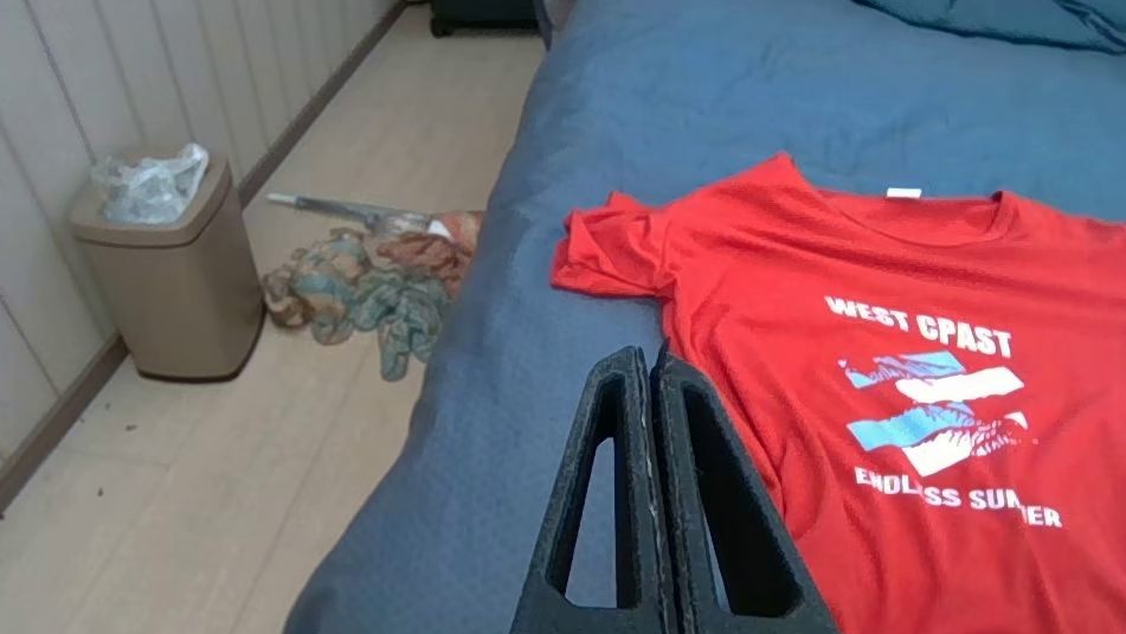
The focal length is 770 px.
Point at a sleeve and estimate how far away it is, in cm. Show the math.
Location: (611, 251)
Opposite edges: (558, 245), (664, 245)
Apparent size = 664 - 558 = 106 px
Physical size ≈ 7.2 cm
Distance from the camera = focal length · physical size / apparent size = 770 · 7.2 / 106 = 52.3 cm
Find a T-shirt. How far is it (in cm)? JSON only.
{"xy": [985, 358], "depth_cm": 52.3}
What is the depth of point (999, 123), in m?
0.78
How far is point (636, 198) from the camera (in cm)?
60.2
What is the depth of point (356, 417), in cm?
113.9
